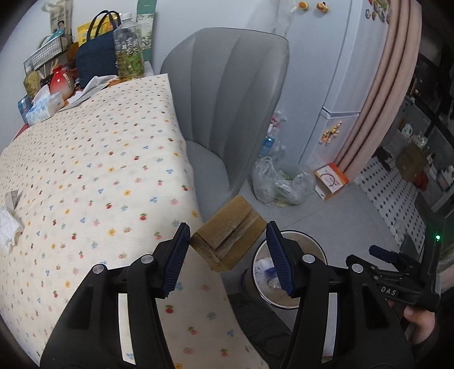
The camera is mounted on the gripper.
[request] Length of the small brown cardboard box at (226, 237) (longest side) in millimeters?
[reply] 48 millimeters
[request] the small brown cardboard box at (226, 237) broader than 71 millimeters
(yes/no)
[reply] No
